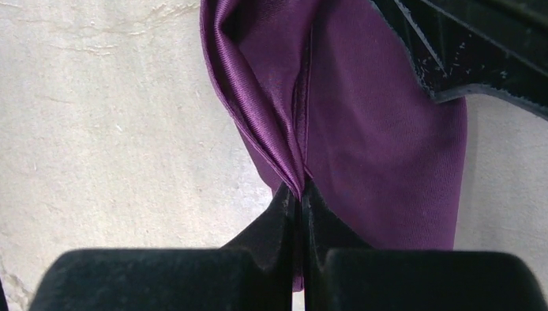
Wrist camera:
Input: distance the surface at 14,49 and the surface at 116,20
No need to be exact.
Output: 3 inches
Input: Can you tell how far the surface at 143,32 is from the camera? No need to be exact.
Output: 8 inches
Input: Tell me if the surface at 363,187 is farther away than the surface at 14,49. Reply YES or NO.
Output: NO
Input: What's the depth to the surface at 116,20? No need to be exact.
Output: 8 inches
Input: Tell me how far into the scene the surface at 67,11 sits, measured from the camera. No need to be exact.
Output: 8 inches
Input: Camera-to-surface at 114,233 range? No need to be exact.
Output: 9 inches
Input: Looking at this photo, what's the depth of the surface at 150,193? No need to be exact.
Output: 8 inches
